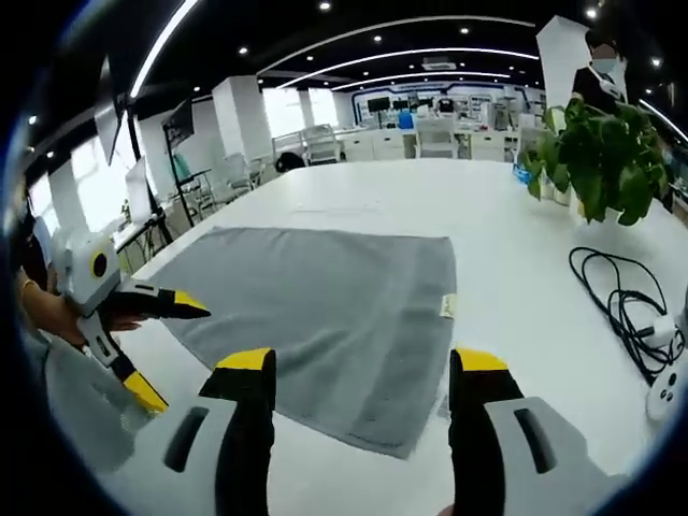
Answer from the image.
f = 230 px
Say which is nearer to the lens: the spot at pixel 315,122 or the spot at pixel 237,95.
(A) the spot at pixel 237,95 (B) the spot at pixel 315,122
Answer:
A
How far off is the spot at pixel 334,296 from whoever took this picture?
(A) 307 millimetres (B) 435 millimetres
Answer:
A
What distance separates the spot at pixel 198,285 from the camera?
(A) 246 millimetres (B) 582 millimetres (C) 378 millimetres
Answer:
C
